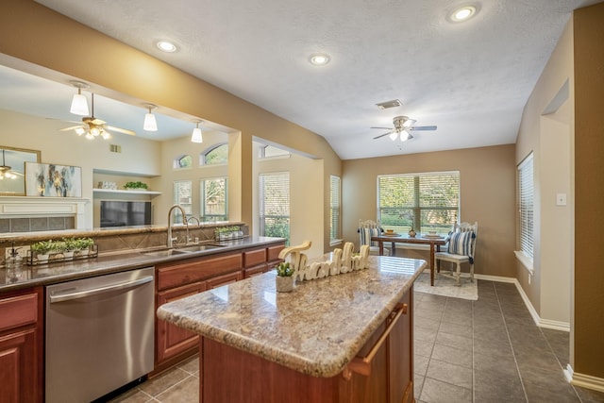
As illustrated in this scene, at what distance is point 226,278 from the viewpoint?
276 cm

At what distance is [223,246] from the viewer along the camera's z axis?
2867 millimetres

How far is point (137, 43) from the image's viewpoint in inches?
97.7

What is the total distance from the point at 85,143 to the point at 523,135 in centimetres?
815

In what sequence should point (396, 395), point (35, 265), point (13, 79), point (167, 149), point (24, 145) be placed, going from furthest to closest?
point (167, 149) > point (24, 145) > point (13, 79) > point (35, 265) > point (396, 395)

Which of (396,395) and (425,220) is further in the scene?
(425,220)

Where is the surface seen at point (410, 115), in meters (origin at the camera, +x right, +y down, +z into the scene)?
(1.66, -1.32, 4.29)

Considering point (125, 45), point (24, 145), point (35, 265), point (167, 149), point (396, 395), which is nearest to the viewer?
point (396, 395)

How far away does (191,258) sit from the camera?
95.9 inches

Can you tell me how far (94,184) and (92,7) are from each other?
582 centimetres

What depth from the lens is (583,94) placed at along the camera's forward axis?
6.70 feet

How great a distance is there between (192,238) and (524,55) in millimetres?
3822

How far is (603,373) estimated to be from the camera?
1.99 m

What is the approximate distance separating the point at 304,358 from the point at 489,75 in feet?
11.5

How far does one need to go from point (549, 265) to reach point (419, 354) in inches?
67.7

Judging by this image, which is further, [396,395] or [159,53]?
[159,53]

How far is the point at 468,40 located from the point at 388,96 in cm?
124

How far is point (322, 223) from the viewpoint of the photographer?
220 inches

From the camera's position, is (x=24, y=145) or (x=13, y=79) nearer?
(x=13, y=79)

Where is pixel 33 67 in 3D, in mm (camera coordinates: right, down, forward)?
(-1941, -969, 2020)

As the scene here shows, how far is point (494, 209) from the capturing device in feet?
16.4

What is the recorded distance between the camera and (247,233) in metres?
3.75

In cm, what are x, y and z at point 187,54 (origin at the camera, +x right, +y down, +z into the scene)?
(-109, -140, 265)
